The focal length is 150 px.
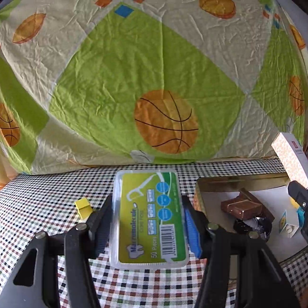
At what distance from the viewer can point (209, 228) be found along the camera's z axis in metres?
0.071

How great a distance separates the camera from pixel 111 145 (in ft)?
1.231

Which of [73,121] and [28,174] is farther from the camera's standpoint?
[28,174]

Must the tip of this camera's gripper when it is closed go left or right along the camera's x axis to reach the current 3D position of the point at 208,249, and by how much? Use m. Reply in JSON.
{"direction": "right", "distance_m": 0.037}

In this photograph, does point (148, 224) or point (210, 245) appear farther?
point (148, 224)

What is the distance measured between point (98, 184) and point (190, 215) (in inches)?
12.05

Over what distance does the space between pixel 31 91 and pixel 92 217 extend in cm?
40.6

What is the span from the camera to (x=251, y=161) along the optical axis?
1.312 ft

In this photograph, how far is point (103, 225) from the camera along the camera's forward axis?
0.079 meters

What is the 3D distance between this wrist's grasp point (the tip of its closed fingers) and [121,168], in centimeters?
29.0

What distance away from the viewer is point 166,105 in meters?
0.322

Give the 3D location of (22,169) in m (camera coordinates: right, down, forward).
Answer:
(-0.470, 0.047, 0.360)

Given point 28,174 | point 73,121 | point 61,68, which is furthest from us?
point 28,174

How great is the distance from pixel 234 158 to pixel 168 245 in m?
0.420

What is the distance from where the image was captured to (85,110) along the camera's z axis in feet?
1.017

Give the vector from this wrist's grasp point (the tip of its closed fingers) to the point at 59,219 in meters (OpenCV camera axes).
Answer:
(-0.188, 0.092, 0.102)

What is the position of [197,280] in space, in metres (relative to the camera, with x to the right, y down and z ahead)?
(0.063, 0.172, 0.136)

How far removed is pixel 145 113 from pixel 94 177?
0.214 meters

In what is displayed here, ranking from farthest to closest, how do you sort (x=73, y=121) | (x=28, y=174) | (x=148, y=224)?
(x=28, y=174), (x=73, y=121), (x=148, y=224)

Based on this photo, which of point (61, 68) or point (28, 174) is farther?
point (28, 174)

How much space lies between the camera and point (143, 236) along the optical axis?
80mm

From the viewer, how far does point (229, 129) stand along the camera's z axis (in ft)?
1.179

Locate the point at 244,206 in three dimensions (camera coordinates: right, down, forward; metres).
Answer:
(0.151, 0.084, 0.193)

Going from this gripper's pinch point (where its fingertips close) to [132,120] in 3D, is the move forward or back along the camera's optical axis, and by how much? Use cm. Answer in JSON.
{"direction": "forward", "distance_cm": 20.4}

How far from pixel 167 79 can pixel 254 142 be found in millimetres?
328

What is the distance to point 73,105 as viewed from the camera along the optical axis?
0.986 feet

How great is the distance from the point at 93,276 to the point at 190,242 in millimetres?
174
